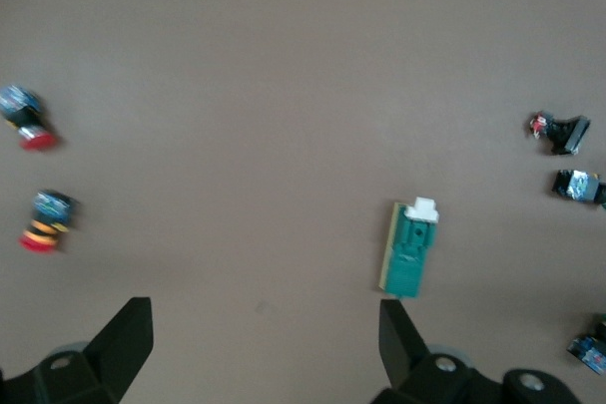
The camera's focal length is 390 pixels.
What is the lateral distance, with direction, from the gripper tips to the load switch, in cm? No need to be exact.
17 cm to the right
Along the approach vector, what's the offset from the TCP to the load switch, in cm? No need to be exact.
33 cm
